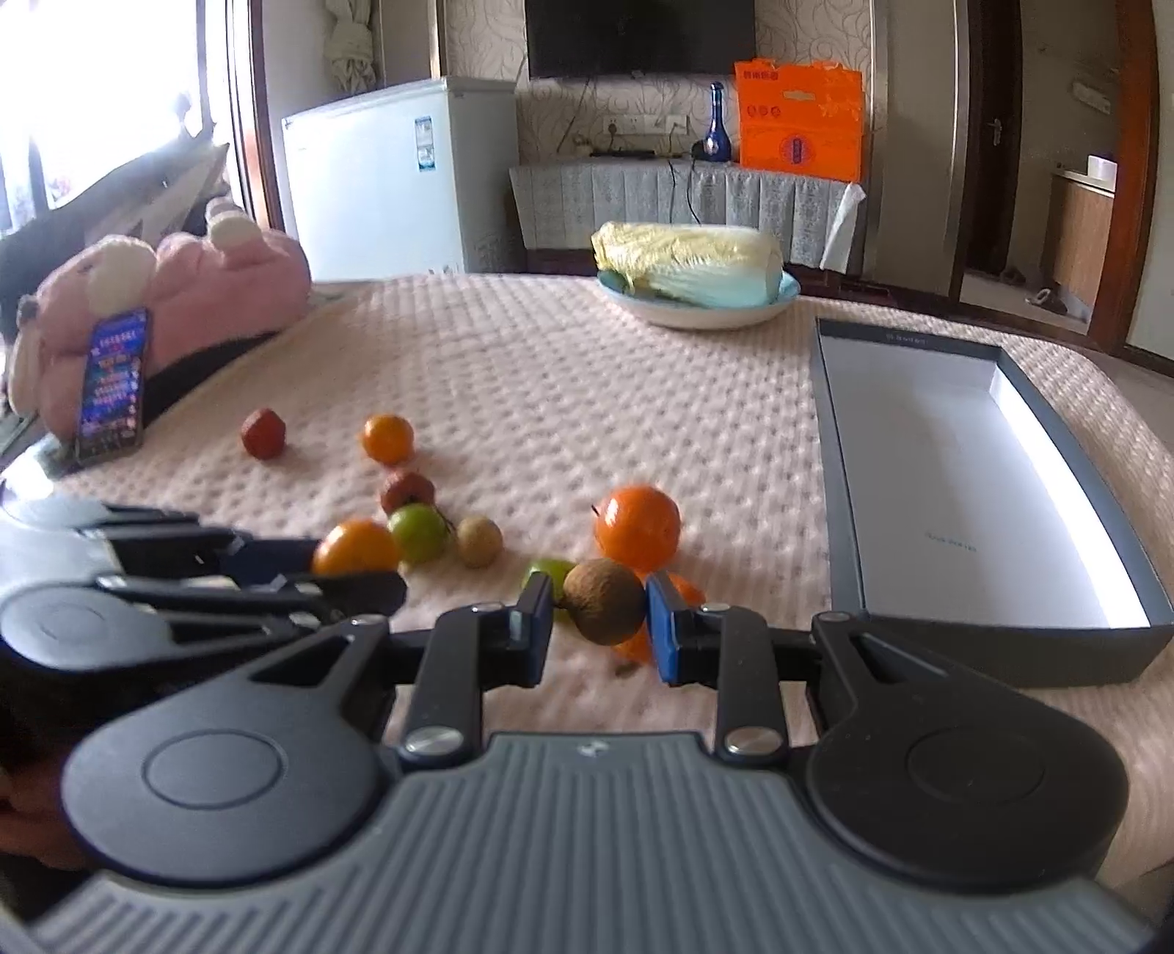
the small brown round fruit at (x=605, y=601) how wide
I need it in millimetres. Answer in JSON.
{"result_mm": 20}
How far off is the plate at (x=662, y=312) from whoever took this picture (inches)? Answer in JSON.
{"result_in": 18.4}
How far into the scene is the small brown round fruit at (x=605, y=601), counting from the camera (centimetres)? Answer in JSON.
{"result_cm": 13.3}
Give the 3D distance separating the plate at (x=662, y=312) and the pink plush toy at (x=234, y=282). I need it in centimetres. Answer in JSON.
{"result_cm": 43.3}
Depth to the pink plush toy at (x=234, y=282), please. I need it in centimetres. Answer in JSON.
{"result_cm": 45.2}
